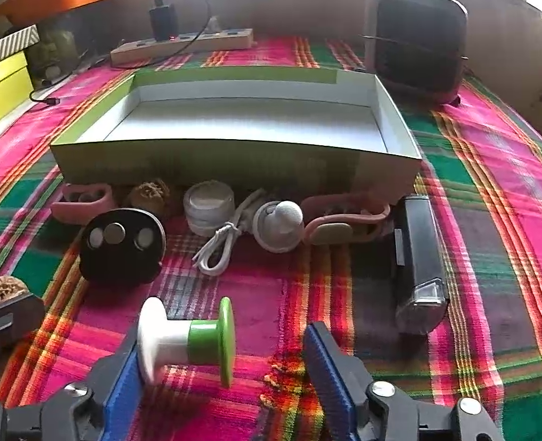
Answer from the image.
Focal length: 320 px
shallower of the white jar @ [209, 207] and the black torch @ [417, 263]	black torch
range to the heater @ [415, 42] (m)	0.276
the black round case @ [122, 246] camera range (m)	0.137
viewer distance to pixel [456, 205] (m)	0.190
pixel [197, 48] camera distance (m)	0.469
